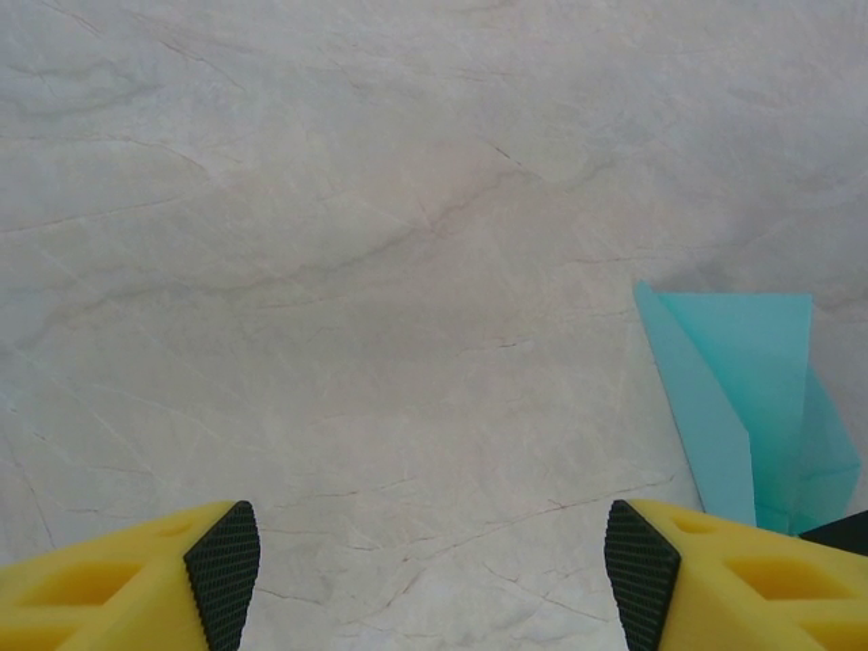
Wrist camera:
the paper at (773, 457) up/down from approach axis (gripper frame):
down: 106 millimeters
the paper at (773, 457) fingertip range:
253 millimeters
